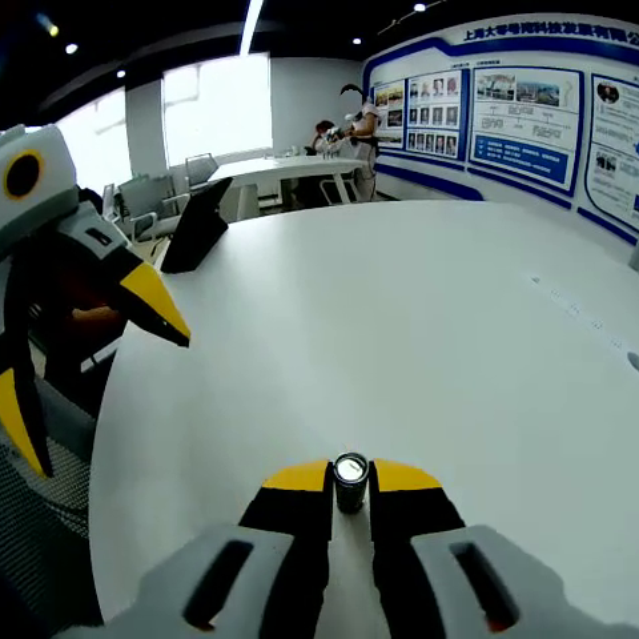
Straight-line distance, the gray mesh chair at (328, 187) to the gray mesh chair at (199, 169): 271 cm.
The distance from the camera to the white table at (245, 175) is 164 cm.
